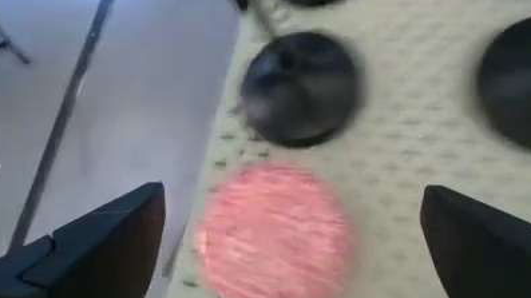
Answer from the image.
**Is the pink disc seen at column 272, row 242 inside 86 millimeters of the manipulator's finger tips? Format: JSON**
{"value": true}

